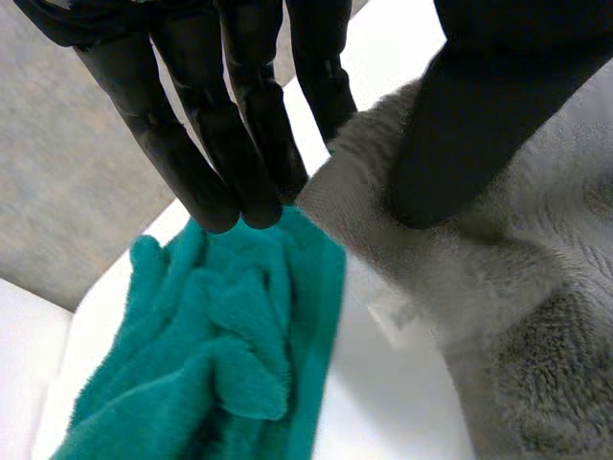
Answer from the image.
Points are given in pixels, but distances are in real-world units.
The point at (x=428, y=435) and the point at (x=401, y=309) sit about 6.1 centimeters from each other.
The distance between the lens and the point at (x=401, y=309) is 19.9 centimeters.
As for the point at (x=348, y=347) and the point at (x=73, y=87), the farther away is the point at (x=73, y=87).
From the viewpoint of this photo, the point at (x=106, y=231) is 56.2 centimeters away.
